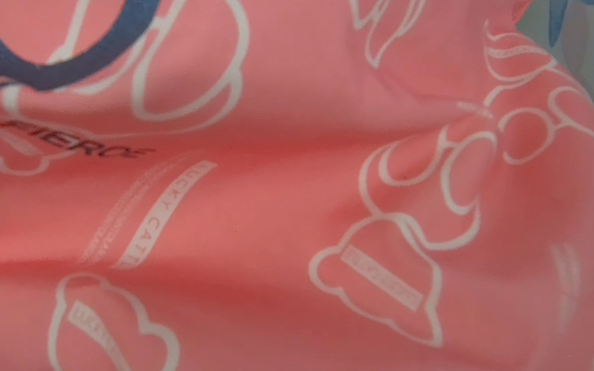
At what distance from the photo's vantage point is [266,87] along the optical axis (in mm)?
91

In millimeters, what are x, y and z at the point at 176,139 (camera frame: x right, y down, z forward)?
(-24, -8, 92)

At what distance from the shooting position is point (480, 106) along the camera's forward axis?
0.16m

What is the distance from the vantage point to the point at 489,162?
0.15 m

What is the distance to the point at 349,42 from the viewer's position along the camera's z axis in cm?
10.4

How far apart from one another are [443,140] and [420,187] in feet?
0.05

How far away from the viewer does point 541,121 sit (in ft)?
0.53

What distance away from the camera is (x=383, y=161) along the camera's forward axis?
12.7 cm

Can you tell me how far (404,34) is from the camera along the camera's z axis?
13.0 centimetres

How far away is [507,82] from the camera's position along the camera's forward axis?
0.564 feet

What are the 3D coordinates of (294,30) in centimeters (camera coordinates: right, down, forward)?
(-0.1, -2.8, 9.3)

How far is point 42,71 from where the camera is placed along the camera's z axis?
2.91 inches

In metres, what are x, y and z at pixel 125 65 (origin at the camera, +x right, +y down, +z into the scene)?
(-0.030, -0.020, 0.078)
